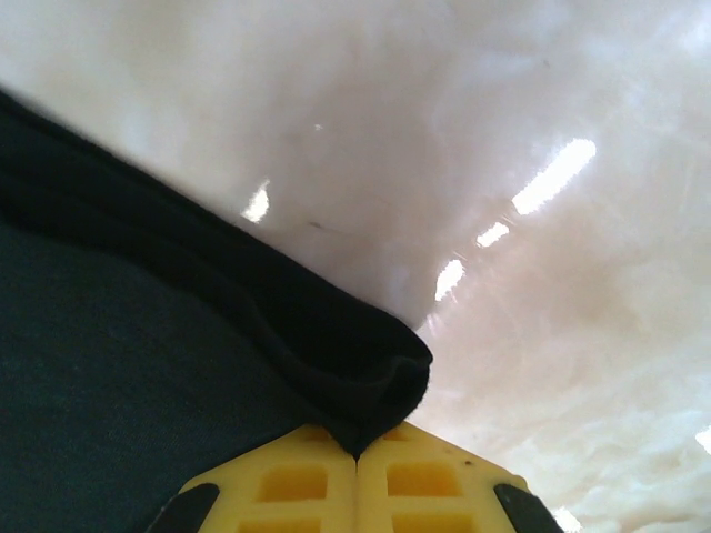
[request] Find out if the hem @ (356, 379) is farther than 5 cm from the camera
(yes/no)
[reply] Yes.
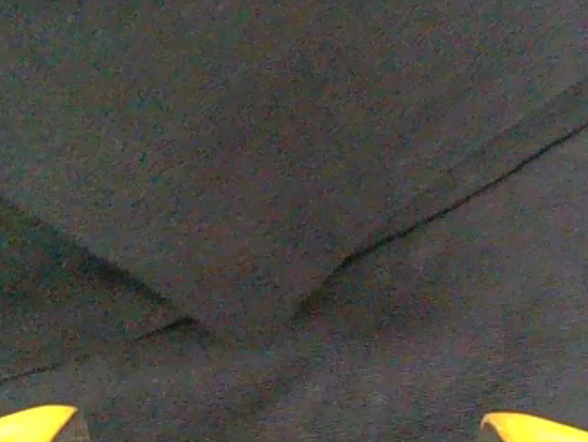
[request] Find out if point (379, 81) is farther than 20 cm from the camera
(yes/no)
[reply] No.
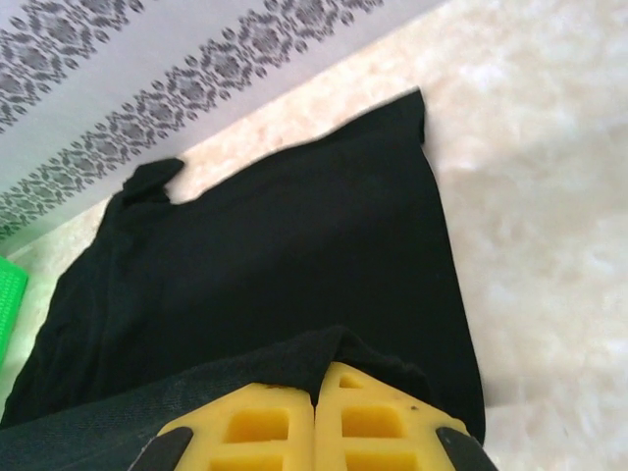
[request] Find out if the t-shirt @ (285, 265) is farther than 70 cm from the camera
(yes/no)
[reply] No.
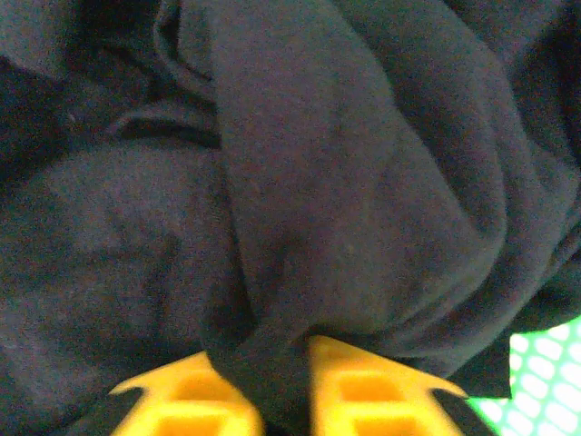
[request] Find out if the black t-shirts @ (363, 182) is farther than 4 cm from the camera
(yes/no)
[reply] Yes.
